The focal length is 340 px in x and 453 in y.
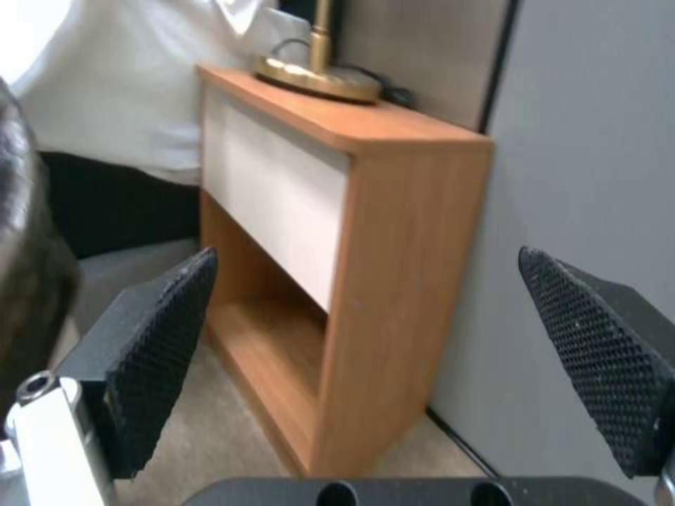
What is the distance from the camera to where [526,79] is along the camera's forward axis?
497 mm

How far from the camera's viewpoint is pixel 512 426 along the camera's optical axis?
0.582 meters

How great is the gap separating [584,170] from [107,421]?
22.02 inches

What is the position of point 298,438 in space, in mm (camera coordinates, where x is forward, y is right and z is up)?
(552, -65, -226)

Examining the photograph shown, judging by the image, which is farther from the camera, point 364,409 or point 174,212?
point 174,212

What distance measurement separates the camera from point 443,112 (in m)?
0.598

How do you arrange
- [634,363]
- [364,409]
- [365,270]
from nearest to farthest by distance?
[634,363] < [365,270] < [364,409]

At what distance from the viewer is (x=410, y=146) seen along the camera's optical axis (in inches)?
14.74

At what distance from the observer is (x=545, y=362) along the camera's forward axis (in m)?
0.530

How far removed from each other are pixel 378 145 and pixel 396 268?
0.447 ft

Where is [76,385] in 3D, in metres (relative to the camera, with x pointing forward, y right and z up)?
(0.067, -0.052, -0.020)

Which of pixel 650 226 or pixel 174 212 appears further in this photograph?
pixel 174 212

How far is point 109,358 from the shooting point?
72 millimetres

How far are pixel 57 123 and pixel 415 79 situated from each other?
559 millimetres

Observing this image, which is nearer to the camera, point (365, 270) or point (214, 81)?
point (365, 270)

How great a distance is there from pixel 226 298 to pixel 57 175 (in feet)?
1.085

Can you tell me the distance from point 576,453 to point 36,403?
65.3 cm

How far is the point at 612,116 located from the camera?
17.08 inches

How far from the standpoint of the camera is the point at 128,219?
23.05 inches

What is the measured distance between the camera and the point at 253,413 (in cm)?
63.8

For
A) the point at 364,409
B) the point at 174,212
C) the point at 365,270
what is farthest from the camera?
the point at 174,212

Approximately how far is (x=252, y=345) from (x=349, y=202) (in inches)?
17.15

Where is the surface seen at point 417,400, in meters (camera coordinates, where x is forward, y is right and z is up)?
(0.651, 0.150, -0.212)
